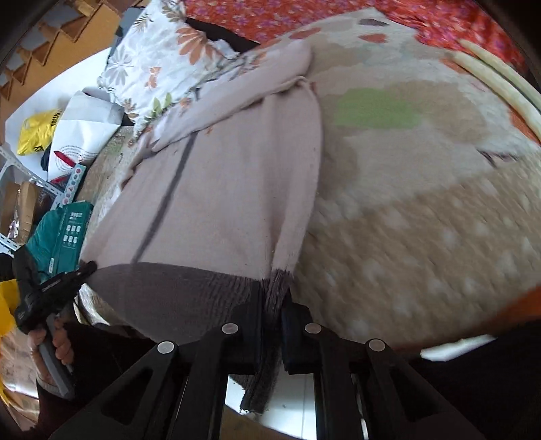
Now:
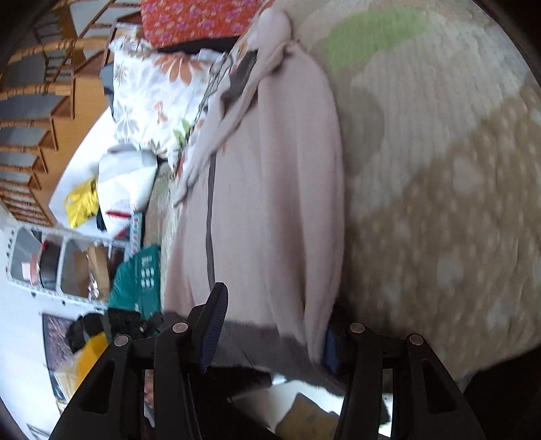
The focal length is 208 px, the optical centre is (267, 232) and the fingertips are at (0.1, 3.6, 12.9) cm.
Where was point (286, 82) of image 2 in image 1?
[287, 106]
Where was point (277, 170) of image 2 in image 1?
[265, 168]
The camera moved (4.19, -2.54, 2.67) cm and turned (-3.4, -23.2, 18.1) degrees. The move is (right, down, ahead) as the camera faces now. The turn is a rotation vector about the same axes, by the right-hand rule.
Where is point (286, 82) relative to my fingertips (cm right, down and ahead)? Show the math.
In image 1: (287, 106)
Lens distortion: too large to triangulate
Depth ≈ 14.1 cm
Right of the camera ≈ 1.6 cm
Down from the camera ≈ -12.6 cm
Offset = (right, down, depth) − fingertips = (1.6, -12.6, 14.1) − (0.1, 3.6, 12.9) = (1.5, -16.2, 1.2) cm
Would the fingertips close on that exact spot? no
